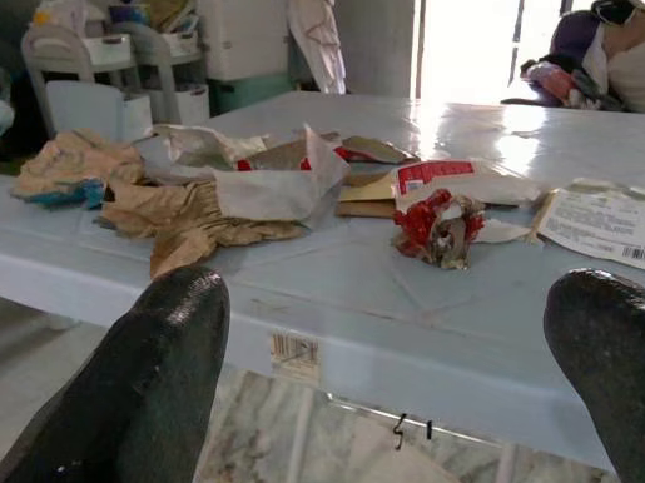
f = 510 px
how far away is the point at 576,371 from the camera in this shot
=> 89 mm.
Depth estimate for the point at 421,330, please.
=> 301 mm.
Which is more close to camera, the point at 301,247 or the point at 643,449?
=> The point at 643,449.
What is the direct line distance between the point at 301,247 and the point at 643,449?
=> 340 mm.
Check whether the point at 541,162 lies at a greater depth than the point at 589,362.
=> Yep.
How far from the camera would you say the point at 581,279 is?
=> 90 mm.
